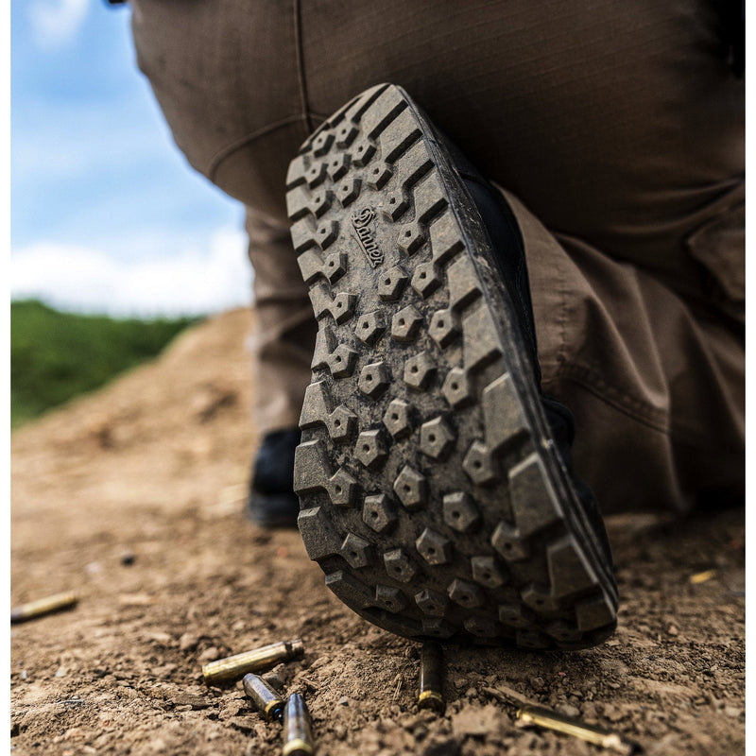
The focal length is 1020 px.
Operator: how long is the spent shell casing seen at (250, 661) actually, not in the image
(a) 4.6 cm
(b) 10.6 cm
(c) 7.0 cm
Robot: a
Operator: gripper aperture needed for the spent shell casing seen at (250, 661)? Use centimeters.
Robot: 0.9 cm.
